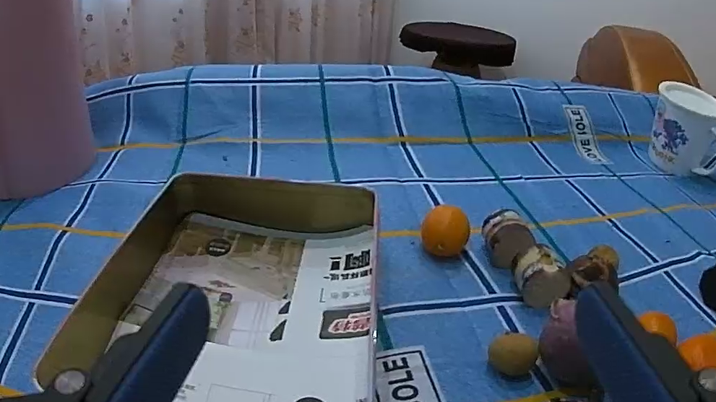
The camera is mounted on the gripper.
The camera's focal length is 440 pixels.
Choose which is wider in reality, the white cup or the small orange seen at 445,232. The white cup
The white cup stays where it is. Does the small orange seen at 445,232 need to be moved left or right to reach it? Right
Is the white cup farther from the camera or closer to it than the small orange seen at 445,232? Farther
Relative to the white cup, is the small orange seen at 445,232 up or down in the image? Down
